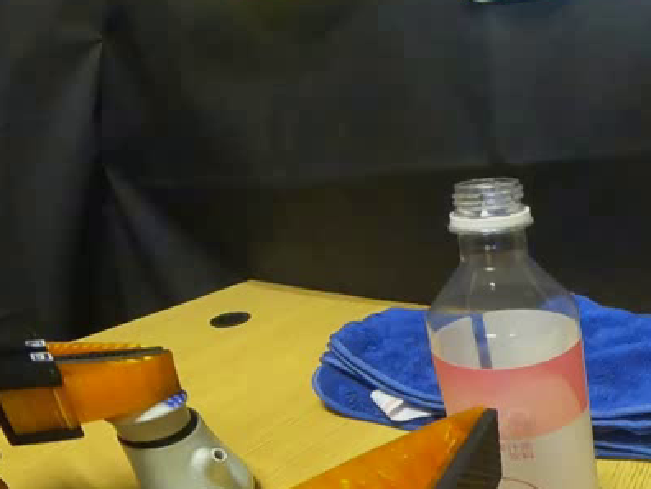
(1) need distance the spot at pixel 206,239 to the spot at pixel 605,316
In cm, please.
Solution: Roughly 65.2 centimetres in a straight line.
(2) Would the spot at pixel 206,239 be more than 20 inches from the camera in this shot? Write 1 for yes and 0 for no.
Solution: 1
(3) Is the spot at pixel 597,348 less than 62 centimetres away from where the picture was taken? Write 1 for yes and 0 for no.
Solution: 1
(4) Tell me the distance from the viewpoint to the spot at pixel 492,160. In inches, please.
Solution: Somewhere near 18.2 inches.
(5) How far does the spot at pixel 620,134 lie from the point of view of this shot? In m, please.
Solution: 0.368 metres.
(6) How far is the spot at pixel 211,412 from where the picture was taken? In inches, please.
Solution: Around 17.1 inches.
